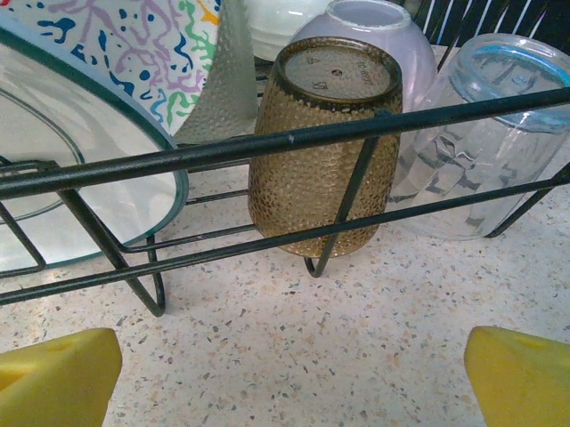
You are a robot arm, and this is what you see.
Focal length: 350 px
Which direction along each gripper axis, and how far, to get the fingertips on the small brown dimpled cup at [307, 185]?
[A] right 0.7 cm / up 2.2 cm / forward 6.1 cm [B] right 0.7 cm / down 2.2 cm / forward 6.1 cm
A

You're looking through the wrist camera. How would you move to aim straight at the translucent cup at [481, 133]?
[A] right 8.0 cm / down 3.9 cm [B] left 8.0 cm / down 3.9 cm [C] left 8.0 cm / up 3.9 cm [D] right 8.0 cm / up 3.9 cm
D

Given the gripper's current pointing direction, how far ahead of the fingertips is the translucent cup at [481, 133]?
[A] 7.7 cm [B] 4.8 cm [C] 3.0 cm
A

